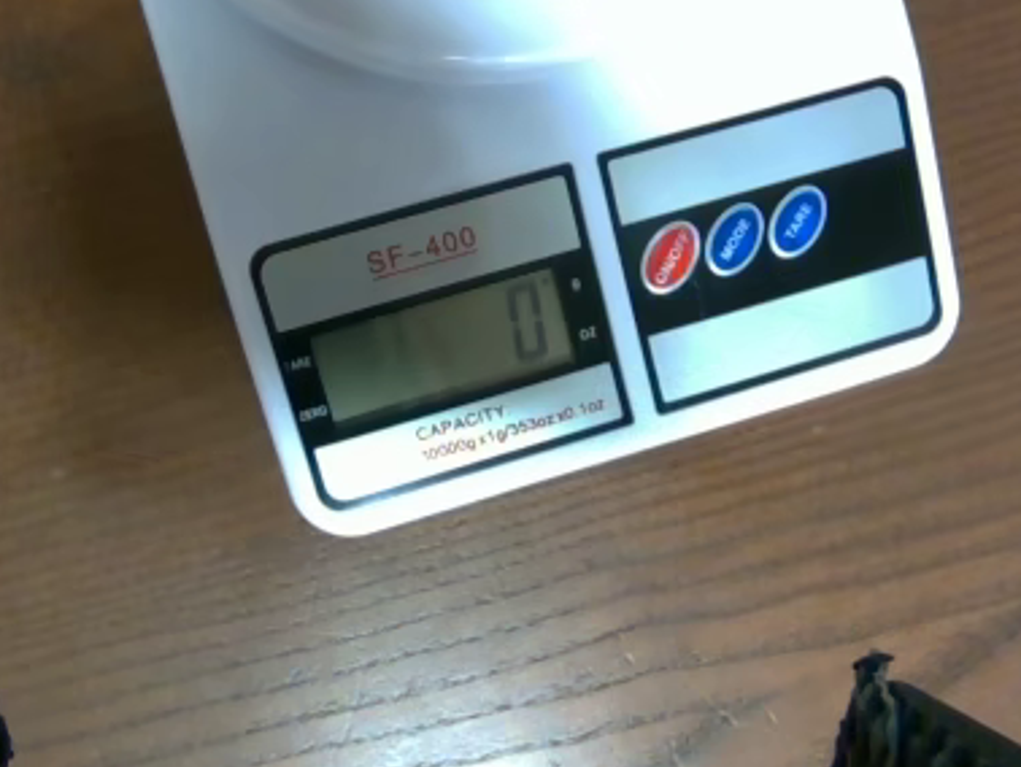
Printed on a clear overhead transparency and flipped over, which side of the display would the blue tare button located at (733, 241) show up on, left or right?
Answer:
left
A tight bounding box around the display must grow to also include the blue tare button located at (733, 241). Which side edge has to be pushed outward, the left or right one?
Answer:
right
